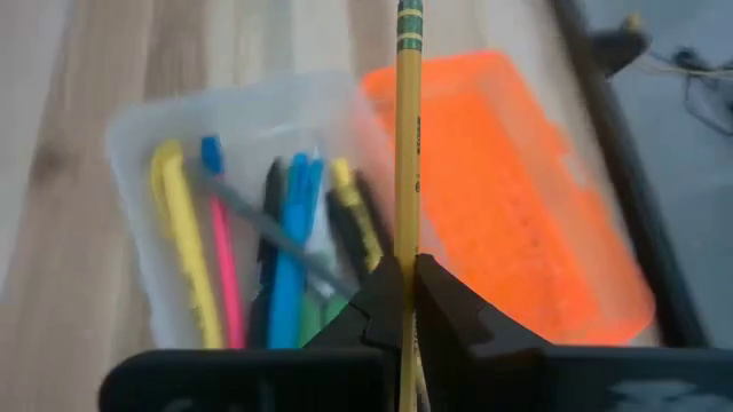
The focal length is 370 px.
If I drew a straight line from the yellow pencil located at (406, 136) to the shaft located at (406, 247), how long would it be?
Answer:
My estimate is 0.031 metres.
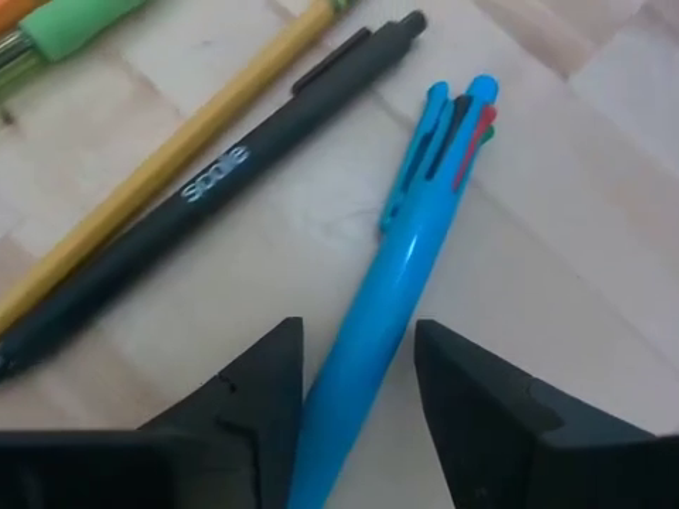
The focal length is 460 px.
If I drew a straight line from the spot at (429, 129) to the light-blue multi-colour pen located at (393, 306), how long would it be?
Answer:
My estimate is 0.046 metres.
